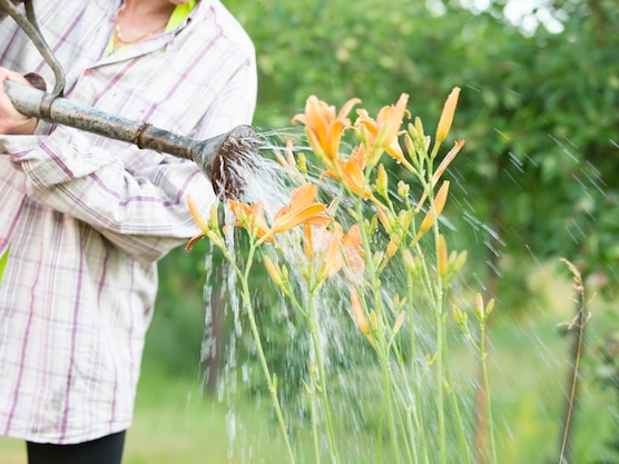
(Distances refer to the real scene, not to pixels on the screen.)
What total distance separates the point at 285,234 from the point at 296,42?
2111 mm

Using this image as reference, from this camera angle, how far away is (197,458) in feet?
13.3

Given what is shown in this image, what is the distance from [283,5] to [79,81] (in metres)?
1.69

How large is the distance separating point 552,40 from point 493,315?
1.42m

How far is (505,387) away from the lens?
4.22 m

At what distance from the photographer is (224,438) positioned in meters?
4.36

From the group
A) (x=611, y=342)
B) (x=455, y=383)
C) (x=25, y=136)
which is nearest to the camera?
(x=25, y=136)

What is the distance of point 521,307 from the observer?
4.59 meters

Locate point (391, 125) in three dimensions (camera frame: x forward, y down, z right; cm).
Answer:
(101, -12, 9)

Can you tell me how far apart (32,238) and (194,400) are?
3719 mm

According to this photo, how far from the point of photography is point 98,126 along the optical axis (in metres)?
1.41

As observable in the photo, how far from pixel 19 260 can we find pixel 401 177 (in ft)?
5.48

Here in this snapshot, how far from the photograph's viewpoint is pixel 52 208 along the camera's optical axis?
164cm

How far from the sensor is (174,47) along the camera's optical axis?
5.58ft

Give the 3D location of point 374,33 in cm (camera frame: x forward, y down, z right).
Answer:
(331, -71, 23)

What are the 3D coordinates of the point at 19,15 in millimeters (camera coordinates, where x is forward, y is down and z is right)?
(1510, -358, -478)

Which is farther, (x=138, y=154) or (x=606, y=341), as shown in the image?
(x=606, y=341)

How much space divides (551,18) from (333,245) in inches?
85.6

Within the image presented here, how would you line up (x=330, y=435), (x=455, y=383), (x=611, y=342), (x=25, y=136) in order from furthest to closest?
(x=455, y=383) → (x=611, y=342) → (x=25, y=136) → (x=330, y=435)

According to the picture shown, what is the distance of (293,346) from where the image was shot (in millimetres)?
2463

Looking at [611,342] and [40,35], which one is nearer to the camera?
[40,35]

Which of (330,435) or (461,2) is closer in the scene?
(330,435)

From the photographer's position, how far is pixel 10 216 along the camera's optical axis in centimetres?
166
